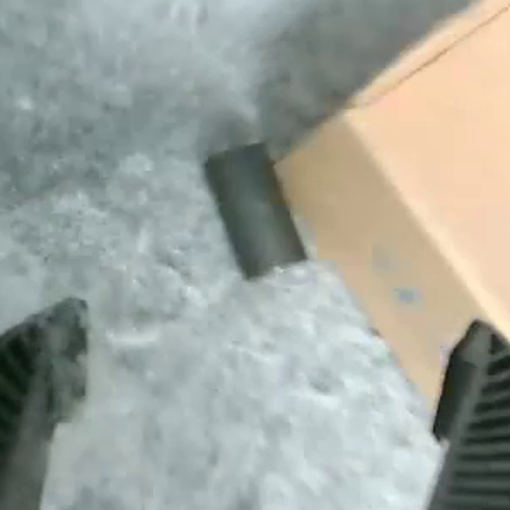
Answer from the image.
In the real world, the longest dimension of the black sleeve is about 3.3 centimeters.
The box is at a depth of 23.3 centimeters.
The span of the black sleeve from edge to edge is 1.8 centimeters.
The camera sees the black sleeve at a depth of 20.2 centimeters.
